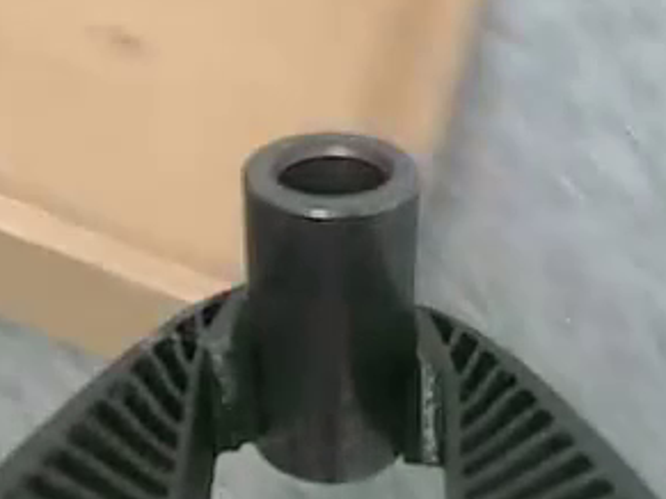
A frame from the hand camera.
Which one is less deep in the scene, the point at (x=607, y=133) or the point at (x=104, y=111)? the point at (x=104, y=111)
